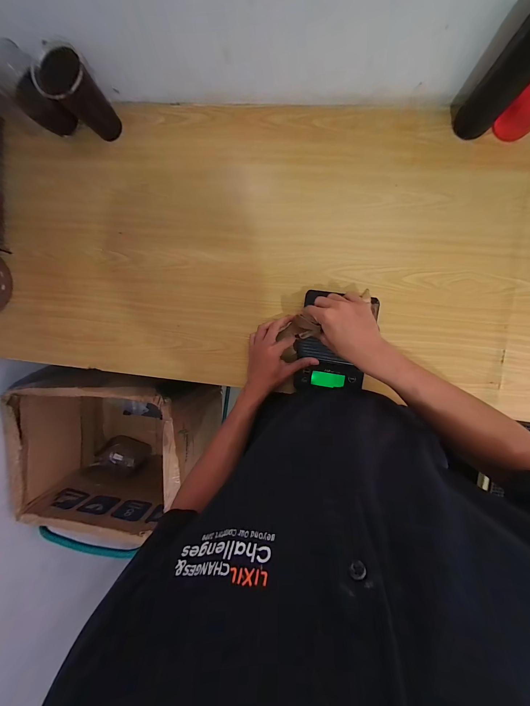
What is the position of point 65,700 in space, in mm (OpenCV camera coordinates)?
(-136, 238, 175)

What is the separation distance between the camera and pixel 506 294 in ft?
1.517

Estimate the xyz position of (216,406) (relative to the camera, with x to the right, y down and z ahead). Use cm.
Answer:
(-16.8, 18.3, 88.3)

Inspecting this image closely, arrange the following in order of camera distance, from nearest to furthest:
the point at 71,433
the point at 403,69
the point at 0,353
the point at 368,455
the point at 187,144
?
1. the point at 368,455
2. the point at 403,69
3. the point at 187,144
4. the point at 0,353
5. the point at 71,433

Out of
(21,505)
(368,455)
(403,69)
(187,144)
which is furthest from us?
(21,505)

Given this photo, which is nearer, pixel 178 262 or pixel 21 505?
pixel 178 262

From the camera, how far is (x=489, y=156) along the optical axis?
45.9cm

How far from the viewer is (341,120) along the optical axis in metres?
0.476

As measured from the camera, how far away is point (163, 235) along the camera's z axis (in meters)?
0.523

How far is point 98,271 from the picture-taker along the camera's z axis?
0.560m

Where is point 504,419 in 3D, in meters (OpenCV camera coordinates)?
(0.305, 0.084, 0.327)

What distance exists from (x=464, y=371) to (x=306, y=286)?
33.6 centimetres

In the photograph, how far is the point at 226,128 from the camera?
50.6cm

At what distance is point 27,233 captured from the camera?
55.5cm

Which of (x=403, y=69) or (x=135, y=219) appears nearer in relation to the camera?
(x=403, y=69)

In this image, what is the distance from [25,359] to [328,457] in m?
0.680

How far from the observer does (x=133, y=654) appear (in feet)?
0.712

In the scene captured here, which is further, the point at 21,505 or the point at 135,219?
the point at 21,505

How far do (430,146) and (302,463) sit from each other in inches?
23.77

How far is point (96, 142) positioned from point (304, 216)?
466 millimetres

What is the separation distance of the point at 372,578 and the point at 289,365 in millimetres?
308

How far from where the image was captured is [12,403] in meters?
0.681

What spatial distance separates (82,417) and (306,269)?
936mm
